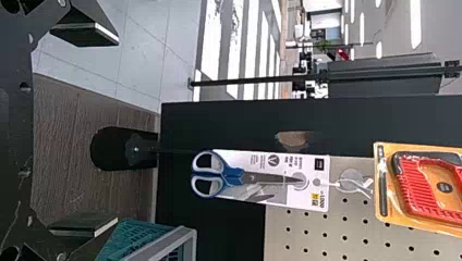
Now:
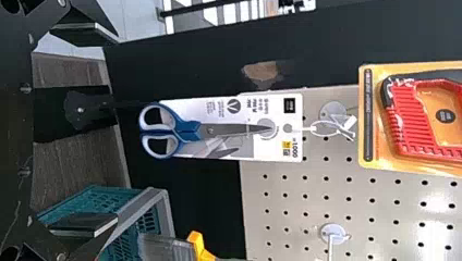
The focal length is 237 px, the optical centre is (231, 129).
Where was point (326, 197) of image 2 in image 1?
[344, 255]
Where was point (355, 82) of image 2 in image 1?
[370, 155]
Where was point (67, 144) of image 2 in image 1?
[119, 176]
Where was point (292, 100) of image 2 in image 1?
[321, 160]
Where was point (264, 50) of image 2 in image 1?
[295, 122]
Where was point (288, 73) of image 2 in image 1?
[312, 142]
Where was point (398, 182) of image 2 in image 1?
[411, 249]
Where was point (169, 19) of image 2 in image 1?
[197, 88]
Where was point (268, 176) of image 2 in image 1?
[291, 230]
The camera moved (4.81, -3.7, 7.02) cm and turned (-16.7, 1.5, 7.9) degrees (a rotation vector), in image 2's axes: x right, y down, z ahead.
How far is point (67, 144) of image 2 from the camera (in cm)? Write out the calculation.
In image 1: (119, 176)
Lens distortion: small
Corrected for the turn = (119, 176) rotated by (16.7, -1.5, -7.9) degrees = (117, 122)
Shift in x = 117 − 67 = 50 px
Pixels from centre = 117 − 231 = -114 px
Depth = (focal length × move right − pixels from centre × move ahead) / shift = (237 × 4.81 − (-114) × 7.02) / 50 = (1139.97 − (-800.28)) / 50 = 1940.25 / 50 = 38.8 cm
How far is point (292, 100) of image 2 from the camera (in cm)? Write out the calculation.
In image 1: (321, 160)
Lens distortion: small
Corrected for the turn = (321, 160) rotated by (16.7, -1.5, -7.9) degrees = (314, 78)
Shift in x = 314 − 292 = 22 px
Pixels from centre = 314 − 231 = 83 px
Depth = (focal length × move right − pixels from centre × move ahead) / shift = (237 × 4.81 − 83 × 7.02) / 22 = (1139.97 − 582.66) / 22 = 557.31 / 22 = 25.3 cm
